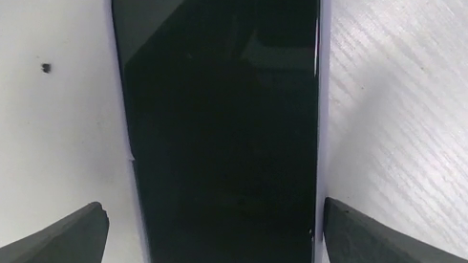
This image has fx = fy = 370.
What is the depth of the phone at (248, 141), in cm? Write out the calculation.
Actual size ≈ 7.1 cm
Edges: (129, 141), (318, 141)
Size in pixels = 318 − 129 = 189 px
Distance from the camera = focal length × actual size ÷ size in pixels = 370 × 7.1 ÷ 189 = 13.9 cm
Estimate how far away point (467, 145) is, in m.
0.131
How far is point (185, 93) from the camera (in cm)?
13.5
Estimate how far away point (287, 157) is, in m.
0.136
